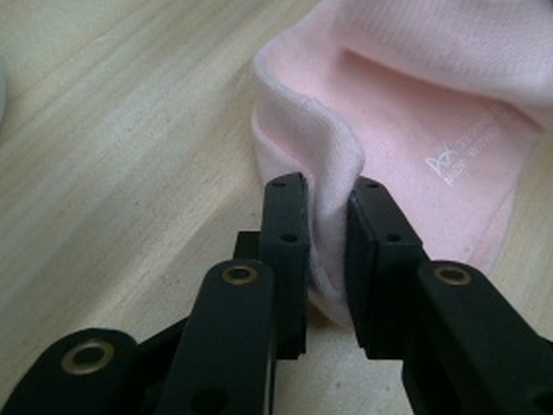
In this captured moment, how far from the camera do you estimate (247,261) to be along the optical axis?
0.061 m

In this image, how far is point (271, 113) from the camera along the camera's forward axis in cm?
9.4

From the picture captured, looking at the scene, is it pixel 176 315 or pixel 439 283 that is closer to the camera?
pixel 439 283

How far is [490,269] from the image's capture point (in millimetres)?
116

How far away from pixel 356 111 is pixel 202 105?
43 millimetres

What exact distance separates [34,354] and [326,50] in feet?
0.325

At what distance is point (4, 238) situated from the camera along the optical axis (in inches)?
4.06

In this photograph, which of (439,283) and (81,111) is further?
(81,111)

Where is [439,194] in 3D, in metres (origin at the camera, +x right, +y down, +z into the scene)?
(0.041, -0.003, 0.105)

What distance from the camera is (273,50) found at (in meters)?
0.108

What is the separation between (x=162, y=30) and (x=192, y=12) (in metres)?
0.011

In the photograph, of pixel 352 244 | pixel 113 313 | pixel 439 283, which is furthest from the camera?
pixel 113 313

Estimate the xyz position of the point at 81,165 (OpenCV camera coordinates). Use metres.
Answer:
(-0.049, -0.011, 0.111)

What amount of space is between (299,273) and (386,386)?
62 mm

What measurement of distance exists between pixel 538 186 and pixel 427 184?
0.175 ft

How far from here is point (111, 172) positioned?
11.2cm

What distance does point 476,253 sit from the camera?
0.105 m

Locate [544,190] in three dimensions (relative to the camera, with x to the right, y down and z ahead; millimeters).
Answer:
(85, -5, 133)

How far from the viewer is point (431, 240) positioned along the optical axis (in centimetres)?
10.4

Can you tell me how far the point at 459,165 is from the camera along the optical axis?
10.7 cm

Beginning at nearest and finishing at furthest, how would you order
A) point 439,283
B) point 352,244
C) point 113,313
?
point 439,283 → point 352,244 → point 113,313

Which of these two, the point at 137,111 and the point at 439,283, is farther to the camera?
the point at 137,111

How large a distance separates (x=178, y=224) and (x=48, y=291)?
0.033m
